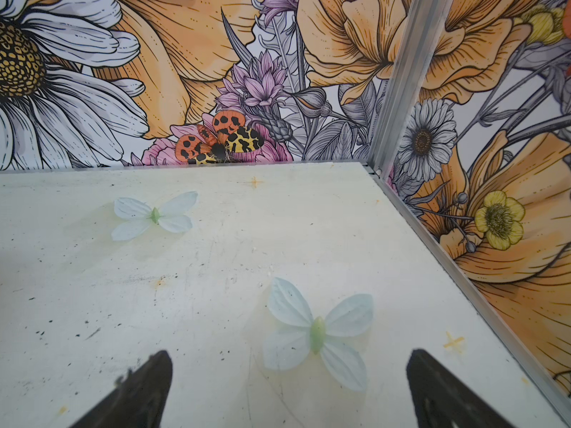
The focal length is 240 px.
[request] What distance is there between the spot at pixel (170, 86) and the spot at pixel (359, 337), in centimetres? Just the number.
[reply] 41.0
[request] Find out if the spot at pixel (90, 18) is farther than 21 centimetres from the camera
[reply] yes
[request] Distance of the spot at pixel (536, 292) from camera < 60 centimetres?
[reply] yes
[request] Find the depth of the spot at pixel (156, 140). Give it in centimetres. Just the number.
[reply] 41.8
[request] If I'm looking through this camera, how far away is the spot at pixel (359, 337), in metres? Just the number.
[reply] 0.210
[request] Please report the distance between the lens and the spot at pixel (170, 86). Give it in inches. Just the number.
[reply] 14.9
